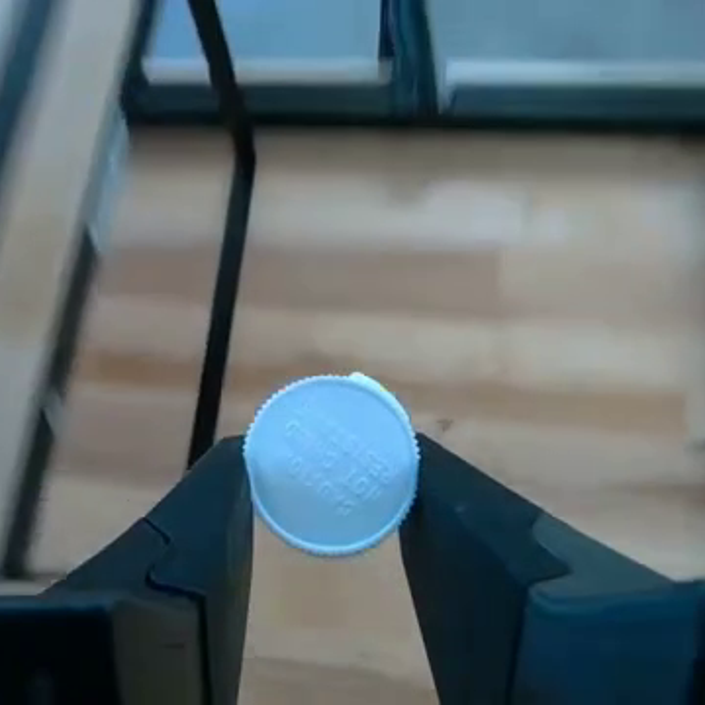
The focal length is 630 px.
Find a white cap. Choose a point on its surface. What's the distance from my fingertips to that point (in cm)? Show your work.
Where the fingertips would meet: at (329, 460), depth ≈ 10.9 cm
White cap: at (329, 451), depth ≈ 9.3 cm
Forward = object depth − fingertip depth = 9.3 − 10.9 = -1.6 cm
Right of the fingertips ≈ -0.1 cm
Down from the fingertips ≈ -0.4 cm
Distance = √(forward² + right² + down²) = √((-1.6)² + (-0.1)² + (-0.4)²) = 1.7 cm
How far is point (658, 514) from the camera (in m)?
0.246
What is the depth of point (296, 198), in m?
0.315
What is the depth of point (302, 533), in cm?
9.1
